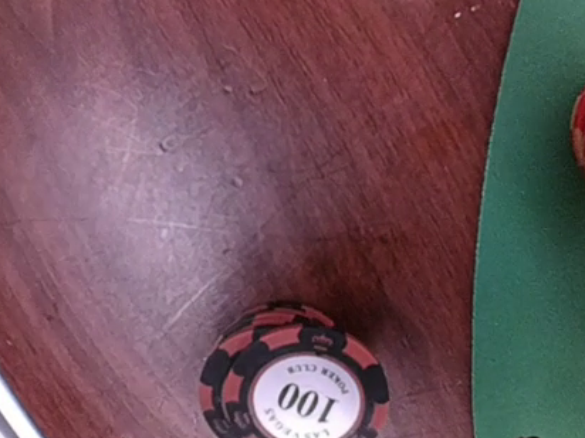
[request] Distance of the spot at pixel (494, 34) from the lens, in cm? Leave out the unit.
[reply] 12.0
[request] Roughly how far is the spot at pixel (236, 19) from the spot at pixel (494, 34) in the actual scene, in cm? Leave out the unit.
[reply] 7.2
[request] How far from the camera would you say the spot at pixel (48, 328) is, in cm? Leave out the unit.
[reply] 14.1
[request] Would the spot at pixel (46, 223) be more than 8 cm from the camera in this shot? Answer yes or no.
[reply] Yes
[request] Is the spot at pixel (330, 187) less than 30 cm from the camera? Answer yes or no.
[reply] Yes
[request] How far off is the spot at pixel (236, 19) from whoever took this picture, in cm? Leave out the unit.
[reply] 12.5
